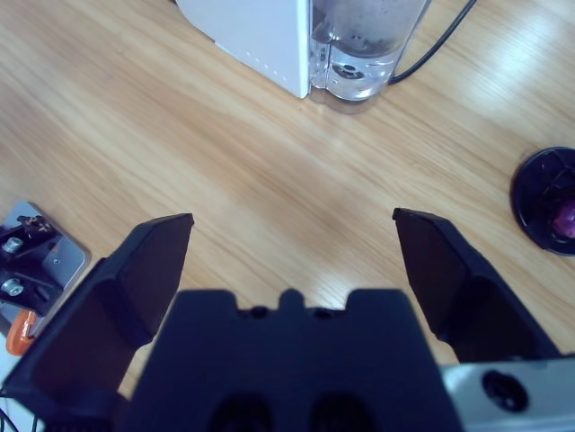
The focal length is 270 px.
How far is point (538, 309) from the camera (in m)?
0.257
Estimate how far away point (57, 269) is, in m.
0.278
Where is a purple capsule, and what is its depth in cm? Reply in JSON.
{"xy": [563, 224], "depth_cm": 22.9}
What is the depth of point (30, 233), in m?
0.258
